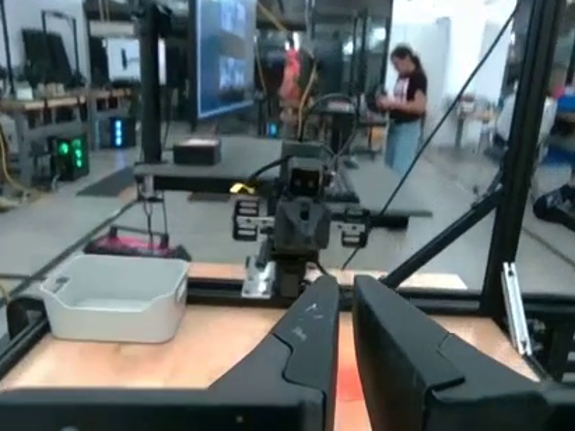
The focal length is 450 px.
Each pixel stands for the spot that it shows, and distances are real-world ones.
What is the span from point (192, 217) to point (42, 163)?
1.978 metres

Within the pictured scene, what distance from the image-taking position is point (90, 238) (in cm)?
333.2

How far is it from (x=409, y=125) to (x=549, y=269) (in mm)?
1511

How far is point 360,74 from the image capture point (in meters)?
4.719

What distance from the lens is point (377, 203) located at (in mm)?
1191

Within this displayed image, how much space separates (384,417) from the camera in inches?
3.09

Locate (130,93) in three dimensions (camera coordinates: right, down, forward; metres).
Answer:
(-2.032, -1.592, 5.962)

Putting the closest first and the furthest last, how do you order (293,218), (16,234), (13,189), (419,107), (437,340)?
(437,340) → (293,218) → (16,234) → (419,107) → (13,189)

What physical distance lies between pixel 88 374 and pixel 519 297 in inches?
25.85

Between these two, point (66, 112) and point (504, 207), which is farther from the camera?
point (66, 112)

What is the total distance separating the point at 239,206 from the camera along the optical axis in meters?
0.607

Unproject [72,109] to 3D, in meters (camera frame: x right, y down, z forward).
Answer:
(-2.430, -1.193, 5.187)

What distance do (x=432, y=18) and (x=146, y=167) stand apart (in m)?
4.695

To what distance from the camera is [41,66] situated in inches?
193.26

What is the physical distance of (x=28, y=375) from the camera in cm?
58.5

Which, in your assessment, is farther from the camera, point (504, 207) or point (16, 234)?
point (16, 234)

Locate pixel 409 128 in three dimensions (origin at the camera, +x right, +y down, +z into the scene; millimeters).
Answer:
(998, -714, 3681)

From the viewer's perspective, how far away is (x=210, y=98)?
3.831 ft

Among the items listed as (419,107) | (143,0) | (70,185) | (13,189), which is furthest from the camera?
(70,185)

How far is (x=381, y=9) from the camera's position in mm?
4954

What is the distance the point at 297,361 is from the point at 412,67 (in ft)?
12.960

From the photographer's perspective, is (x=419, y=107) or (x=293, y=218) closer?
(x=293, y=218)

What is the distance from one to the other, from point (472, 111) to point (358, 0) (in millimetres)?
1787
